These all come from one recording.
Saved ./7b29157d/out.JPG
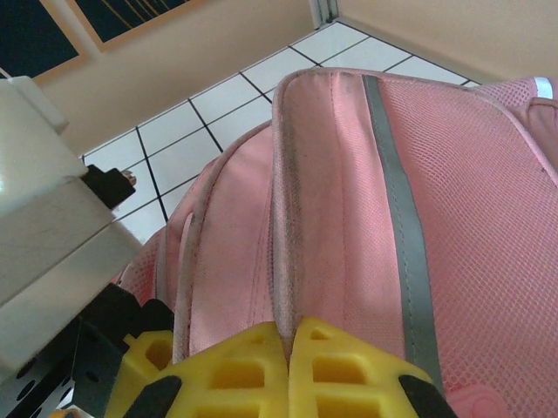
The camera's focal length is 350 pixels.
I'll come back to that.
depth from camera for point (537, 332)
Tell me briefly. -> Point (537, 332) is at a depth of 14.5 centimetres.
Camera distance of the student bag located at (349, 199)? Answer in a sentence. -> From where the picture was taken, the student bag located at (349, 199) is about 15.9 centimetres away.
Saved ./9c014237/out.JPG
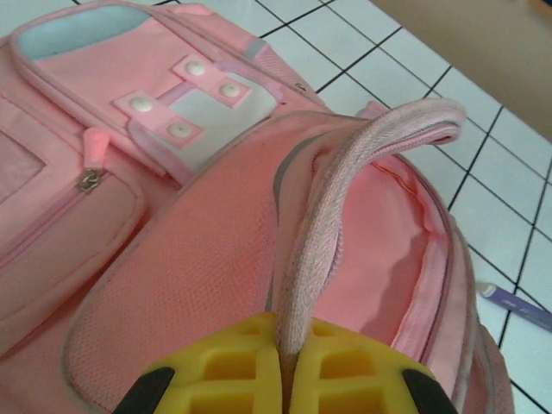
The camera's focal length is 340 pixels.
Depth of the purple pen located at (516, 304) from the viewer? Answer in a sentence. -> The depth of the purple pen located at (516, 304) is 33.8 centimetres.
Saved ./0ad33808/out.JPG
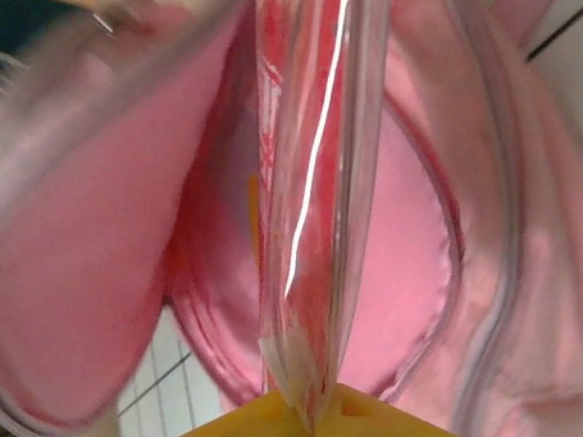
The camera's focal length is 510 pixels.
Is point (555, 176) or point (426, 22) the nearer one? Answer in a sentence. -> Looking at point (555, 176) and point (426, 22), the camera sits closer to point (555, 176).
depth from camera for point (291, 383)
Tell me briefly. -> Point (291, 383) has a depth from the camera of 8.6 centimetres.
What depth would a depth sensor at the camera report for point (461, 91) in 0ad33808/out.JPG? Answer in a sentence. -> From where the picture was taken, point (461, 91) in 0ad33808/out.JPG is about 25.2 centimetres away.
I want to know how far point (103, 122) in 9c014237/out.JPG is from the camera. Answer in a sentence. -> Along the camera's viewing axis, point (103, 122) in 9c014237/out.JPG is 22.3 centimetres out.
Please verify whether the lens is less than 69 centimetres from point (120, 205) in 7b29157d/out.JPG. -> Yep.
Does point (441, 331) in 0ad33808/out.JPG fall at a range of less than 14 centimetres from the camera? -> Nope.
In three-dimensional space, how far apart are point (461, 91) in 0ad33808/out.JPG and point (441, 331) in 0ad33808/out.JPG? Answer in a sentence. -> The vector from point (461, 91) in 0ad33808/out.JPG to point (441, 331) in 0ad33808/out.JPG has a length of 12.2 centimetres.
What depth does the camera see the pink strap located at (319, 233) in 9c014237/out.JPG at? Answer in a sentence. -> The image puts the pink strap located at (319, 233) in 9c014237/out.JPG at a depth of 7.8 centimetres.
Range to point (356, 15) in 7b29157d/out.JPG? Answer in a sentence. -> The distance between the lens and point (356, 15) in 7b29157d/out.JPG is 60.2 centimetres.
